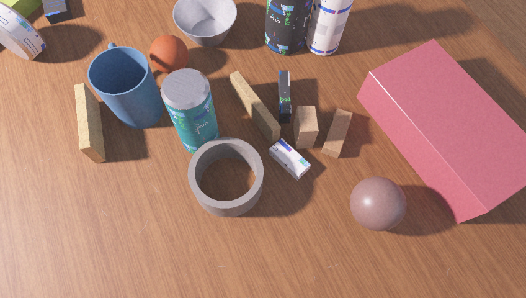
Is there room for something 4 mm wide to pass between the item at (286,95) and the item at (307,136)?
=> yes
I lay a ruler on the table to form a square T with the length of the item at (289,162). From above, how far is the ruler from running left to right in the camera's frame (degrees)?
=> 48
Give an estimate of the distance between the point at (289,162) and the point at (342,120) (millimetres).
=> 101
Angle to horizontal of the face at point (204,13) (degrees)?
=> 64
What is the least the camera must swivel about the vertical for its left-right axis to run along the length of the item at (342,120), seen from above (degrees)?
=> 69
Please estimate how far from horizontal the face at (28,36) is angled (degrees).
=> 73
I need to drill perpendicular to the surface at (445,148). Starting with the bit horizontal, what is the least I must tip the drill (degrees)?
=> 90
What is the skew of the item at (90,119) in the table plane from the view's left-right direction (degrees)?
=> 74
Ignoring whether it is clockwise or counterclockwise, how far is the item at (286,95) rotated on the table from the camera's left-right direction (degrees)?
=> 90
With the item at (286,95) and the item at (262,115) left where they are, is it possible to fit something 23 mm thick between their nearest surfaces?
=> no
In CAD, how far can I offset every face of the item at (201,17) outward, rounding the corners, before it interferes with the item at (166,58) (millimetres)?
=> 11
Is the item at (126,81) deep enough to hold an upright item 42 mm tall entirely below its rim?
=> yes
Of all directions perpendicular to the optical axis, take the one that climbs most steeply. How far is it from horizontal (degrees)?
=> 24
